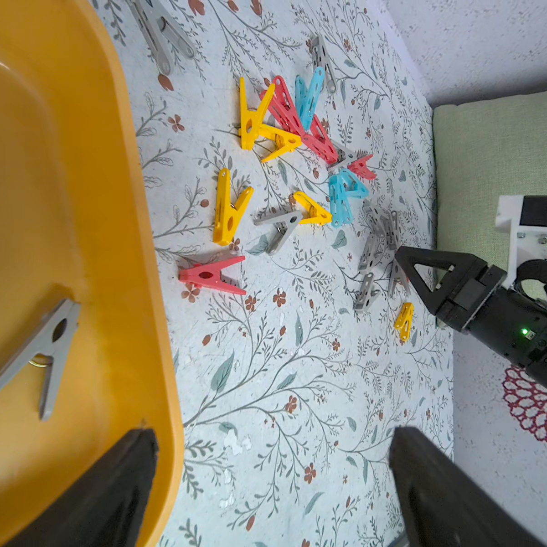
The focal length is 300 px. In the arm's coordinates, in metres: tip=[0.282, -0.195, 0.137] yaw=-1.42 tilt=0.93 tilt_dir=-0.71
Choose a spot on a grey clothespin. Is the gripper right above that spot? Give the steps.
Grey clothespin: at (44, 341)
Going straight down, the gripper lands at: (173, 395)
Offset right in the picture ~ -0.043 m
Offset up in the picture ~ 0.024 m
Picture right, in the arm's axes = (cos(yaw), sin(yaw)) = (cos(-1.42), sin(-1.42)) = (0.150, -0.989)
Picture up, in the arm's axes = (-sin(yaw), cos(yaw)) = (0.989, 0.150)
Move = offset right * picture right + offset up * picture up = -0.043 * (0.150, -0.989) + 0.024 * (0.989, 0.150) = (0.017, 0.046) m
Target = tip + move = (0.282, -0.195) + (0.017, 0.046) = (0.299, -0.149) m
Length of the move = sqrt(0.017**2 + 0.046**2) = 0.049 m
Lined up (within 0.02 m)? 0.049 >= 0.02, so no
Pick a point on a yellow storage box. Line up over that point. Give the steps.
Yellow storage box: at (129, 189)
Going straight down, the gripper lands at: (173, 395)
Offset right in the picture ~ -0.022 m
Offset up in the picture ~ 0.089 m
Picture right, in the arm's axes = (cos(yaw), sin(yaw)) = (cos(-1.42), sin(-1.42)) = (0.150, -0.989)
Picture up, in the arm's axes = (-sin(yaw), cos(yaw)) = (0.989, 0.150)
Move = offset right * picture right + offset up * picture up = -0.022 * (0.150, -0.989) + 0.089 * (0.989, 0.150) = (0.085, 0.035) m
Target = tip + move = (0.282, -0.195) + (0.085, 0.035) = (0.367, -0.160) m
Length of the move = sqrt(0.085**2 + 0.035**2) = 0.092 m
Lined up before moving (within 0.02 m)? 0.092 >= 0.02, so no
